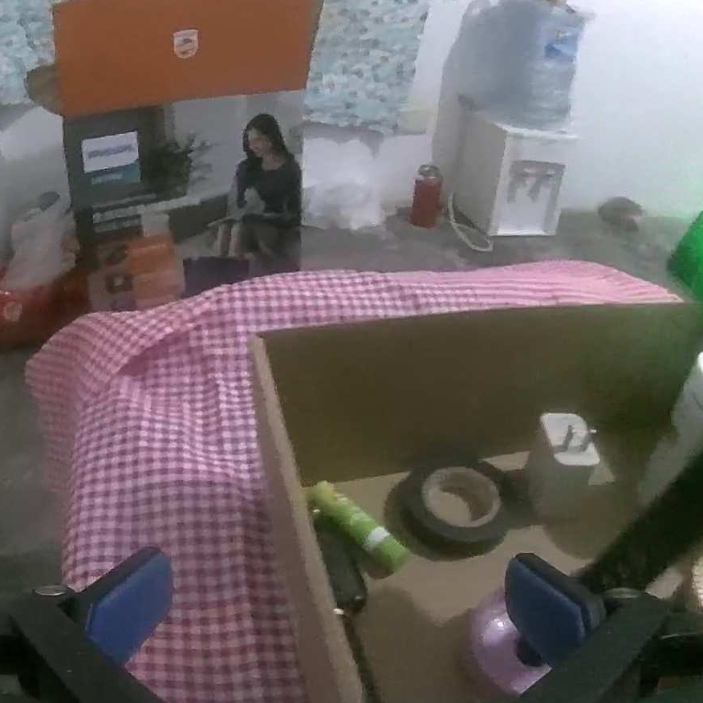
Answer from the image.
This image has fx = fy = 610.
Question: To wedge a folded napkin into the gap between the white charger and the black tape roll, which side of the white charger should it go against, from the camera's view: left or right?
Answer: left

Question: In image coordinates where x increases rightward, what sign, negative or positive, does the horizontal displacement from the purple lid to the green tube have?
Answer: negative

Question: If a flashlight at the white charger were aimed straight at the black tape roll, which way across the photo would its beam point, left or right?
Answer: left

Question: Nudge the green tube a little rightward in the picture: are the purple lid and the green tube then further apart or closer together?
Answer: closer together

